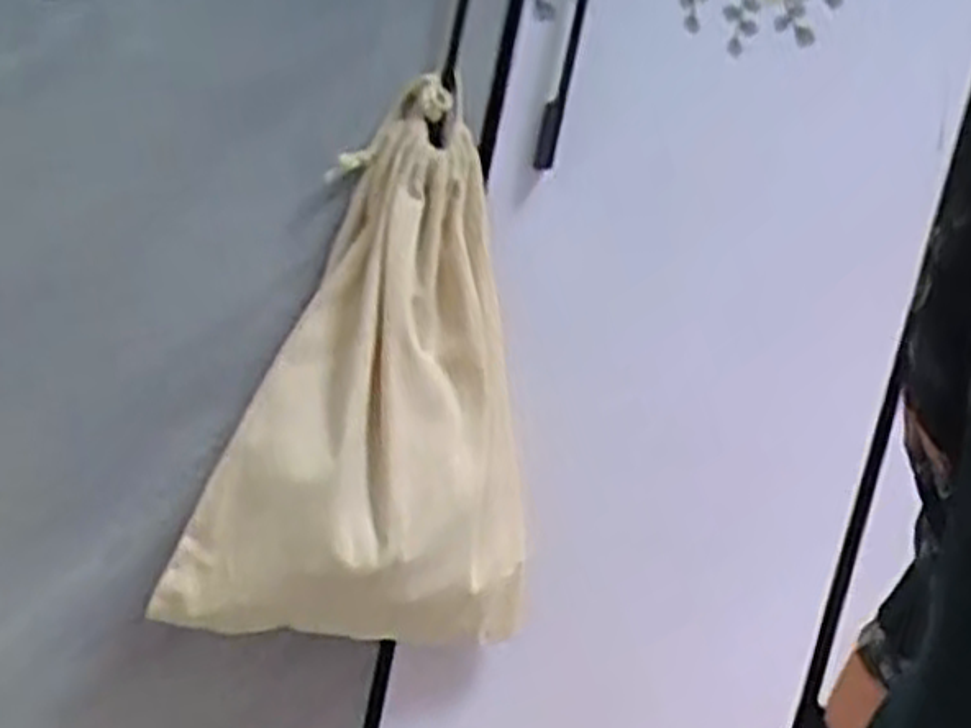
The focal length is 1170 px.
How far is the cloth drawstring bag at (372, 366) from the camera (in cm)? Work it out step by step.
Opposite edges: (422, 74), (393, 640)
Physical span ≈ 39.6 cm
Span in the image = √((422 − 393)² + (640 − 74)²) = 567 px
Depth = focal length × physical span ÷ span in the image = 1170 × 39.6 ÷ 567 = 81.7 cm
